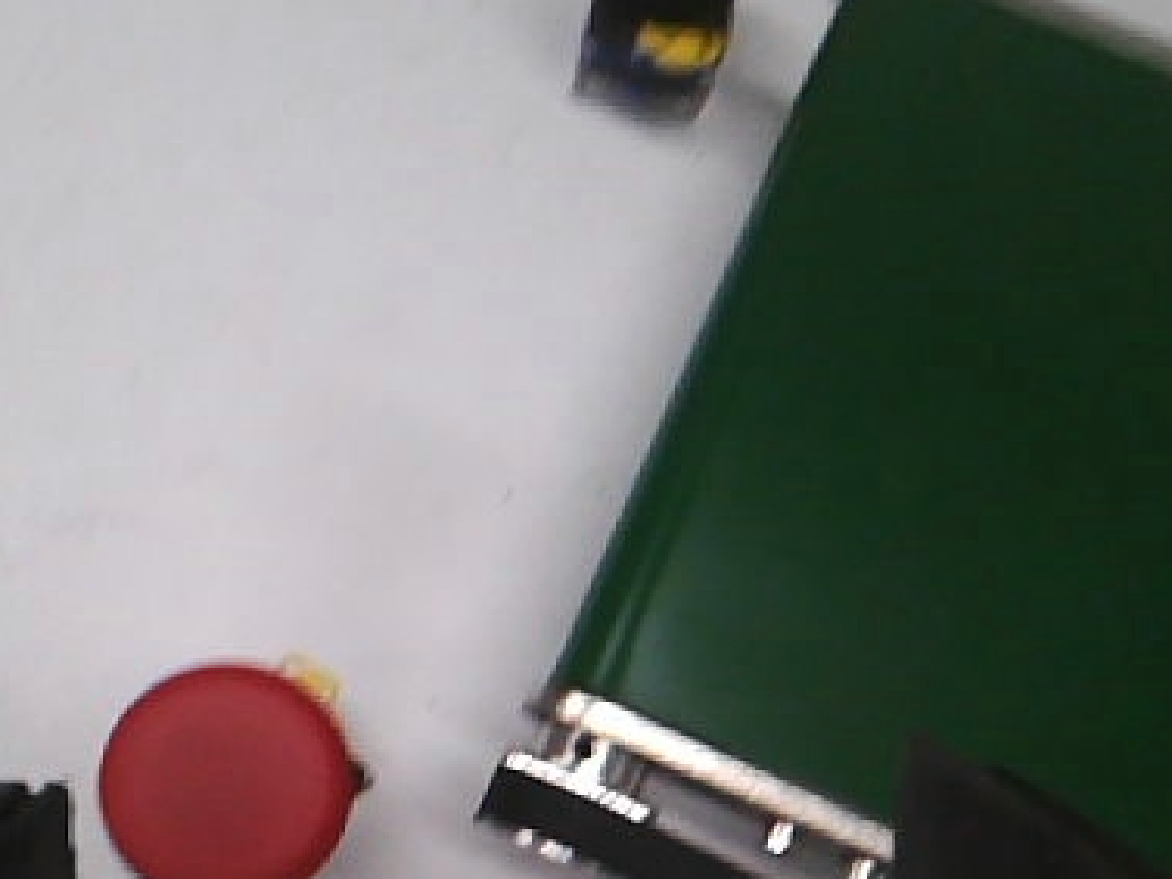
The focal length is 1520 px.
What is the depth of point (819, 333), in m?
0.262
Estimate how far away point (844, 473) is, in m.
0.256
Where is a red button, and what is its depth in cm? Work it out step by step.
Position in the image: (228, 774)
Edge pixels: (140, 698), (314, 871)
Size in the image = √((314 − 140)² + (871 − 698)²) = 245 px
Physical size ≈ 3.8 cm
Distance from the camera = focal length × physical size / size in the image = 1520 × 3.8 / 245 = 23.6 cm
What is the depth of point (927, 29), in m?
0.276
